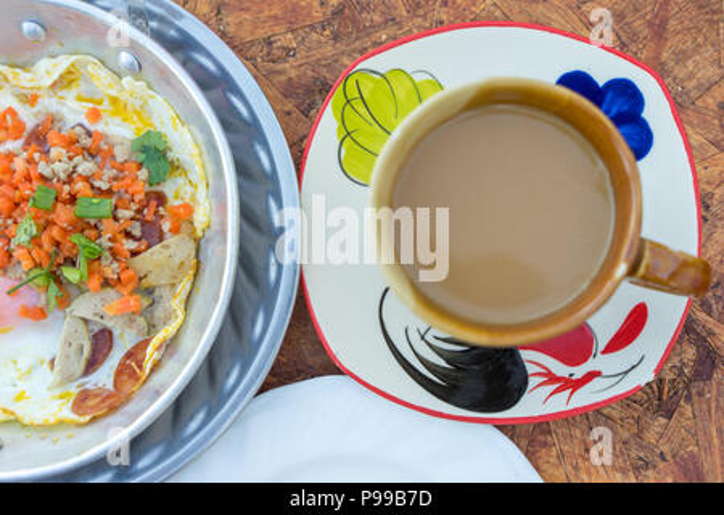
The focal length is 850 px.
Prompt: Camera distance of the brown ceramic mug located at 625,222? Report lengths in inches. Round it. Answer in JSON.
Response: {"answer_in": 11}

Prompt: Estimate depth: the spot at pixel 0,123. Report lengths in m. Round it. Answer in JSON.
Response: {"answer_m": 0.34}

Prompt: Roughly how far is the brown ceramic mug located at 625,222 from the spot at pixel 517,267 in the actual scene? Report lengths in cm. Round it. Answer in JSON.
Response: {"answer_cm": 4}

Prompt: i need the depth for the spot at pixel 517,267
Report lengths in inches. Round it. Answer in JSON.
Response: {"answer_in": 11}

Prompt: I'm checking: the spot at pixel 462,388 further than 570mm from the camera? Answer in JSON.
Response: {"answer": false}

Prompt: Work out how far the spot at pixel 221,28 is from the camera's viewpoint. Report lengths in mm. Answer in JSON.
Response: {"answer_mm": 340}

